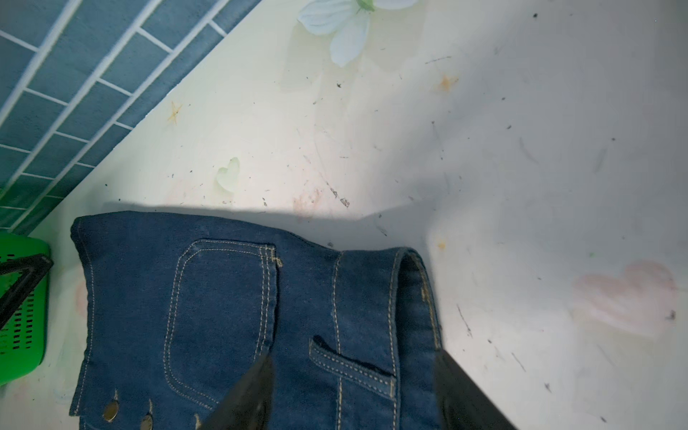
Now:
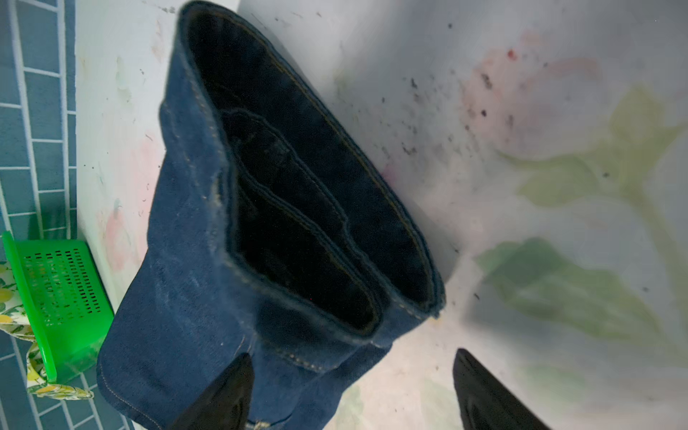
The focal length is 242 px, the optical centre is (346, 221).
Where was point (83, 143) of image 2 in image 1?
[118, 161]
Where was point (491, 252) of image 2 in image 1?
out of view
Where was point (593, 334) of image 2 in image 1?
out of view
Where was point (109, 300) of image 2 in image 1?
[45, 329]
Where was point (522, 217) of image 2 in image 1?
out of view
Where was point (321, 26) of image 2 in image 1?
[548, 407]
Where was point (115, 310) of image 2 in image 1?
[48, 348]
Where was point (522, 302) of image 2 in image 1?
out of view
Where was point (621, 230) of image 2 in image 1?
out of view
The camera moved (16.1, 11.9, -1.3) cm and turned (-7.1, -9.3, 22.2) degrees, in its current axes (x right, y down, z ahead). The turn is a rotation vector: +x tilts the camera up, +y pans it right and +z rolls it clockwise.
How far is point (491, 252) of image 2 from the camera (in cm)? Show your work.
In image 1: out of view, so can't triangulate
Depth by eye ≈ 9.9 cm
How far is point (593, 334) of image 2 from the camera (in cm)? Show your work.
In image 1: out of view, so can't triangulate
Depth by eye ≈ 8.5 cm
